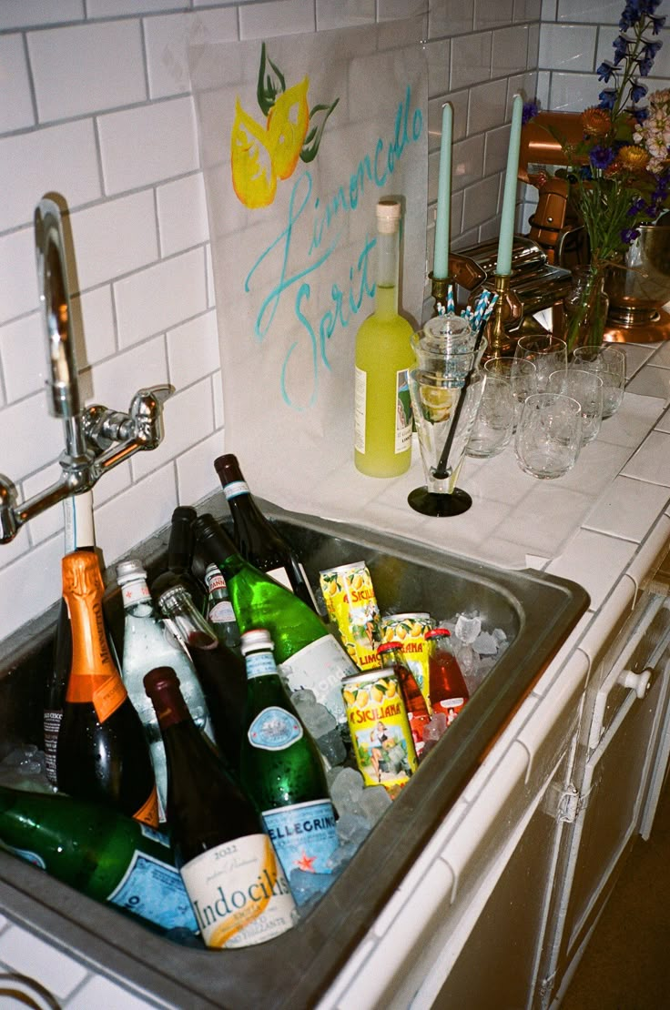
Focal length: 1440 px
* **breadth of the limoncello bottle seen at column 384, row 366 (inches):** 2.6
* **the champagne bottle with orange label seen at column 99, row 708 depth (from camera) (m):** 1.360
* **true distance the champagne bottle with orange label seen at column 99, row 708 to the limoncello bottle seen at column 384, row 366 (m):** 0.549
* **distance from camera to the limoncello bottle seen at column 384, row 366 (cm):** 167.5
